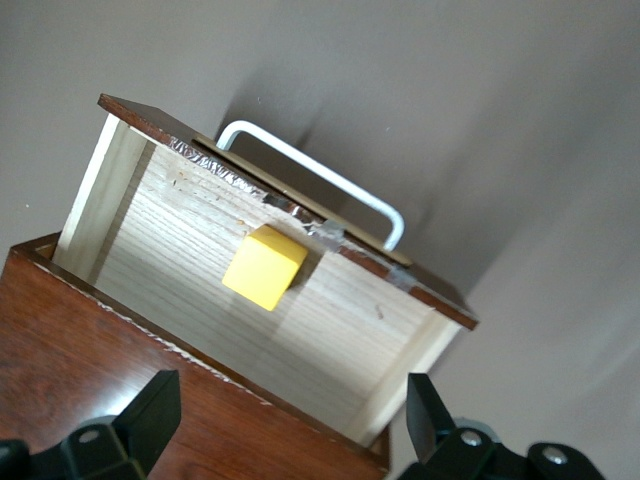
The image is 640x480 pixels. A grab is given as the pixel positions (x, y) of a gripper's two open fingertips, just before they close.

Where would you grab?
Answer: [[233, 242], [303, 284]]

